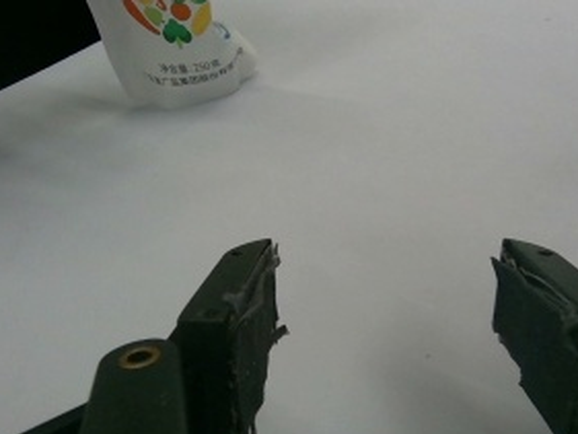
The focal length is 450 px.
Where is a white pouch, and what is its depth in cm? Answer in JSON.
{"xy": [182, 56], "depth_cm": 25.2}
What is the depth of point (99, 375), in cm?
6.3
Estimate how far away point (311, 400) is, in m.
0.137
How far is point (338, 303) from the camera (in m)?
0.160
